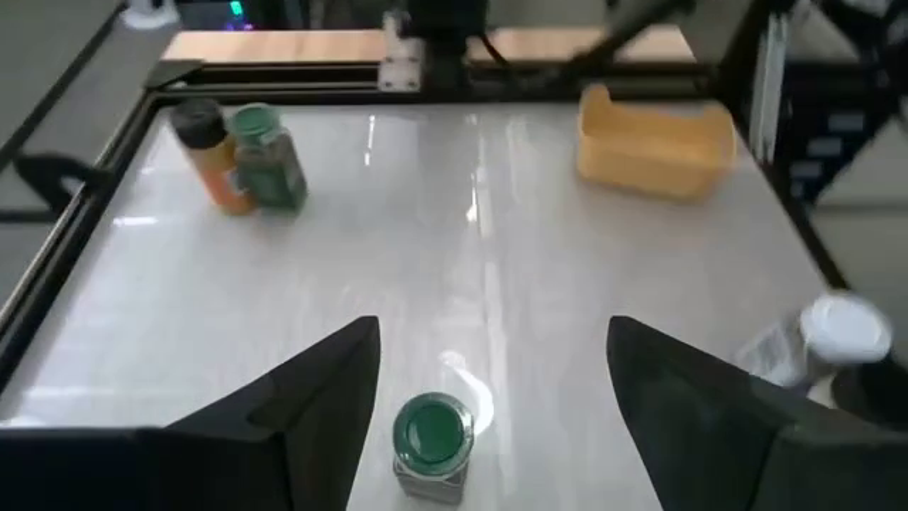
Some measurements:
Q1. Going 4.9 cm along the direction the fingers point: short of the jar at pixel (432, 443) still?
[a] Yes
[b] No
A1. a

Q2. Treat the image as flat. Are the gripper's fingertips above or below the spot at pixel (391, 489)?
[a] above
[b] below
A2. a

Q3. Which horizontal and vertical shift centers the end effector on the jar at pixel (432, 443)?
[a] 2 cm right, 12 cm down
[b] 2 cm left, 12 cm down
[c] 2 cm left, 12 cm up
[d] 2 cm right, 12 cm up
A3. b

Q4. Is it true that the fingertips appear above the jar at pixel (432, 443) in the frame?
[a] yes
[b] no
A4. a

